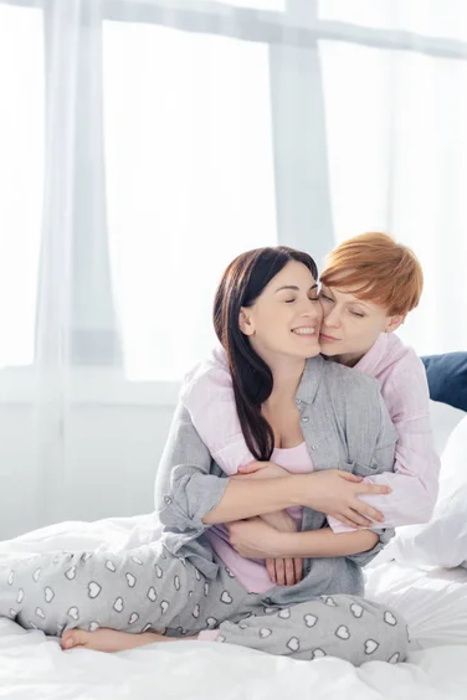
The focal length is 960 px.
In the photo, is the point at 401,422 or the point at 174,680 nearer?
the point at 174,680

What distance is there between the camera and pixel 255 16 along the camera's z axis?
9.55ft

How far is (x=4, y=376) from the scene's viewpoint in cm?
274

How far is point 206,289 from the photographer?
9.45 feet

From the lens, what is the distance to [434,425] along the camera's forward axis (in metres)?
2.74

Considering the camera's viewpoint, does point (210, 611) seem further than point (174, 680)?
Yes

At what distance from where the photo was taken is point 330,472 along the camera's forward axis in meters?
1.62

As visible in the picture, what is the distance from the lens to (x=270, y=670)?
4.28 feet

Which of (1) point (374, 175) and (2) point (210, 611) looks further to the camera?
(1) point (374, 175)

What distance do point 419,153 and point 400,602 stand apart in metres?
1.75

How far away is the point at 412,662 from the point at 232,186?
177cm

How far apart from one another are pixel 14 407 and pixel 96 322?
0.34 m

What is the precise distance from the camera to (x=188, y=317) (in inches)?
113

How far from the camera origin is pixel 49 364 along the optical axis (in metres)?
2.73

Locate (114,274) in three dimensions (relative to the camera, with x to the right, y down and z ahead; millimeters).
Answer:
(-346, -219, 2800)

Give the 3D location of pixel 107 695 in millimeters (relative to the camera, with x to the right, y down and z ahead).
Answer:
(-157, 432, 1202)

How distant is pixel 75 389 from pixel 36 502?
0.34 m

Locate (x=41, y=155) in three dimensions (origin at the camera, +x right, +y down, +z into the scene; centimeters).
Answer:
(-55, -56, 274)

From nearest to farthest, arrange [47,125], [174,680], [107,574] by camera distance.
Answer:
[174,680], [107,574], [47,125]

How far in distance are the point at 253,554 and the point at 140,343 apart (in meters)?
1.29

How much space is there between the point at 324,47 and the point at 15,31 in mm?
940

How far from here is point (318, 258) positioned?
2997 mm

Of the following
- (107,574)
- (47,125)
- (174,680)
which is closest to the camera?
(174,680)
